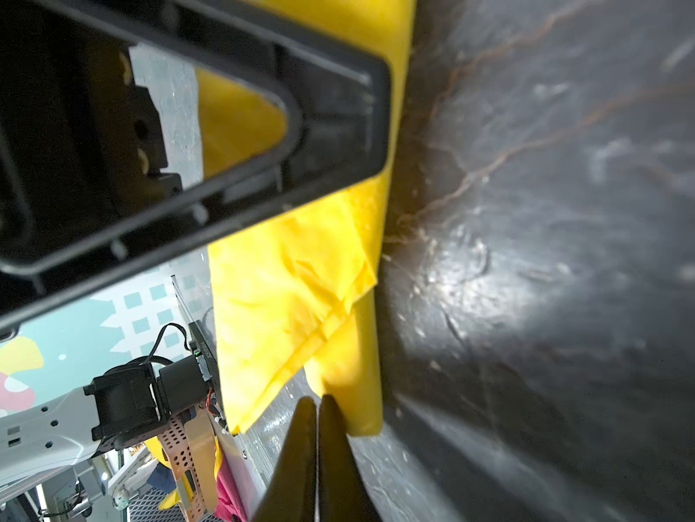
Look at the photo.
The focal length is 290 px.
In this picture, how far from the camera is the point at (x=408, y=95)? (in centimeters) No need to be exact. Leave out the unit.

6

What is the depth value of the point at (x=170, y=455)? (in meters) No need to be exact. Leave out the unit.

0.61

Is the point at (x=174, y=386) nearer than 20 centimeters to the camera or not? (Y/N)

N

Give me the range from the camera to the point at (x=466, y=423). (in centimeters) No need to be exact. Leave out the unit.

7

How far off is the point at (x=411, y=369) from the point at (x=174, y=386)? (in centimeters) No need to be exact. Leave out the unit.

39

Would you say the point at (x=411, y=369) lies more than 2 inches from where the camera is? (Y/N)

Y

